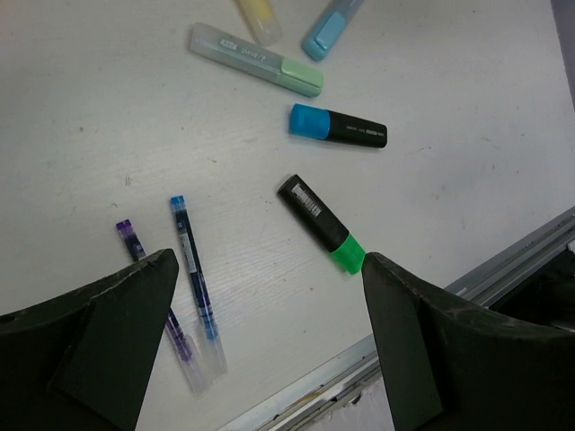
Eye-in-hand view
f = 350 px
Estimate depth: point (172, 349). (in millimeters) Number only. 262
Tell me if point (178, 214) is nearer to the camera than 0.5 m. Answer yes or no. Yes.
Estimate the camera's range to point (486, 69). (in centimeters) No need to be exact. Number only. 45
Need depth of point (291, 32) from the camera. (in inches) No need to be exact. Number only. 12
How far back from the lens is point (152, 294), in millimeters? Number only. 124
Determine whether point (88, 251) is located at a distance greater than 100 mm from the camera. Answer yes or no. Yes.
